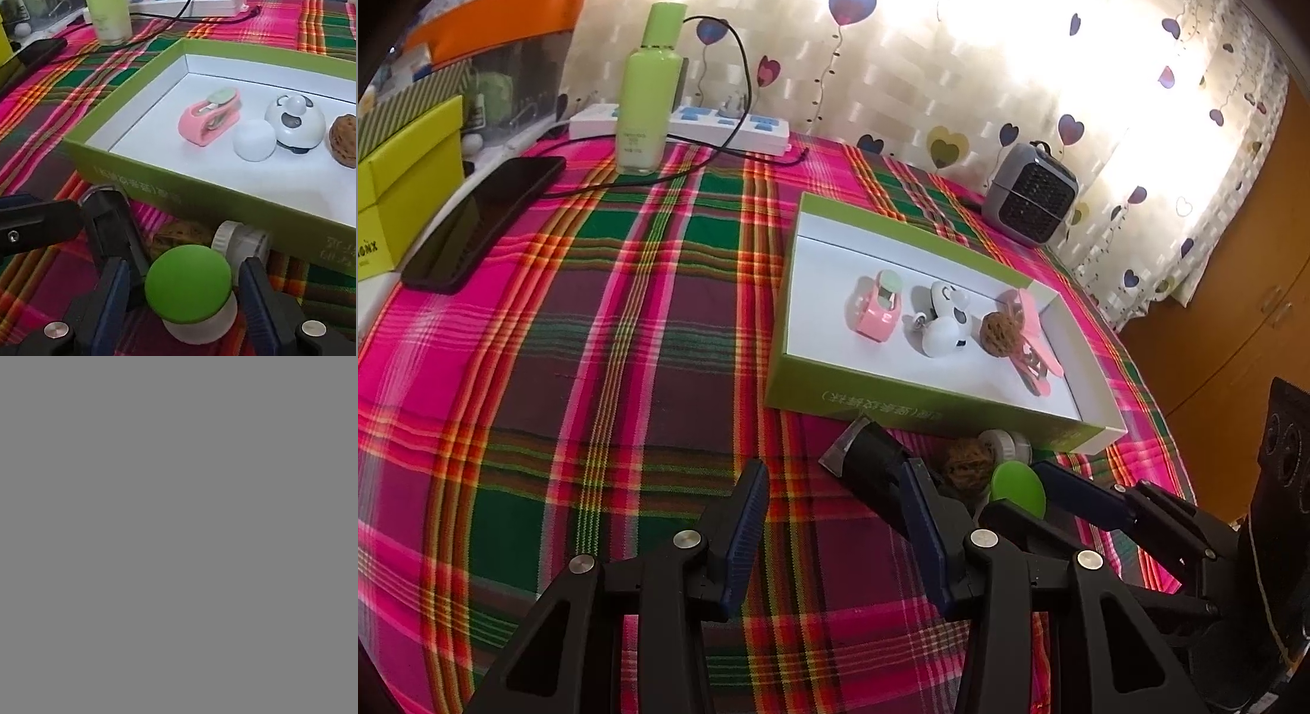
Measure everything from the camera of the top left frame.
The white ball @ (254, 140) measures 26 mm across.
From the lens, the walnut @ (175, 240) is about 142 mm away.
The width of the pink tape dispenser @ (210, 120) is 26 mm.
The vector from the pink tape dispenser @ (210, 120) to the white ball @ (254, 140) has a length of 35 mm.
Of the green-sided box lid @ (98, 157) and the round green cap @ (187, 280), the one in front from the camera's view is the round green cap.
